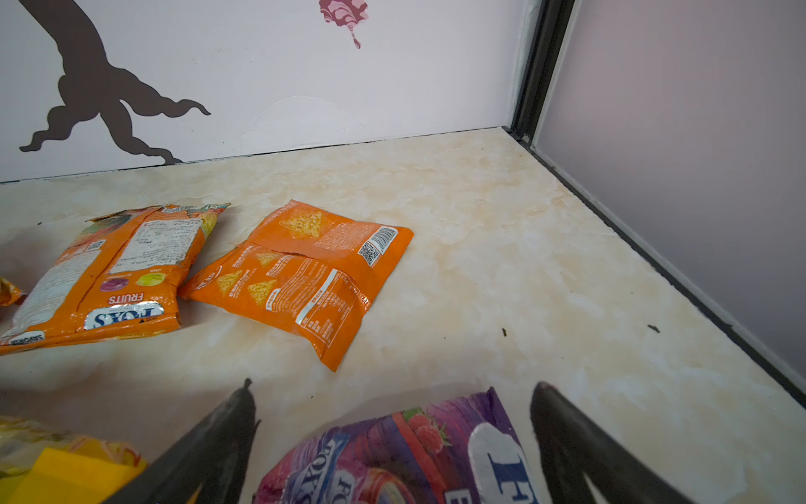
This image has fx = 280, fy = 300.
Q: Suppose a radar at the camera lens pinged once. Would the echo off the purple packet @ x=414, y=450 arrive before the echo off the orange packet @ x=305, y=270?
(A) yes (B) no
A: A
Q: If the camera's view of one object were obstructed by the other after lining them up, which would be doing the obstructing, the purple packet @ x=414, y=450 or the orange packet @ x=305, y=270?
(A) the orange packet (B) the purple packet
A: B
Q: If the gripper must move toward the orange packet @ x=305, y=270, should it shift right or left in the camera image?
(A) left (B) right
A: A
